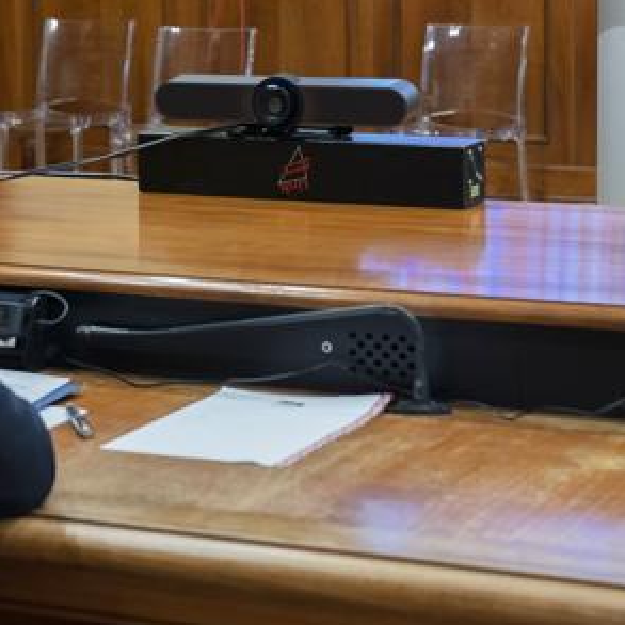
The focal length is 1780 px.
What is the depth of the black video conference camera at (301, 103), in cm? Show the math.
Edges: (153, 103), (416, 103)
Actual span ~ 37.1 cm
Span in pixels = 416 - 153 = 263 px
Depth = focal length * actual span / span in pixels = 1780 * 37.1 / 263 = 251.1 cm
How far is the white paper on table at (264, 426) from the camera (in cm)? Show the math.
Edges: (103, 448), (389, 399)
Actual span ~ 29.3 cm
Span in pixels = sqrt((389 - 103)**2 + (448 - 399)**2) = 290 px
Depth = focal length * actual span / span in pixels = 1780 * 29.3 / 290 = 179.8 cm
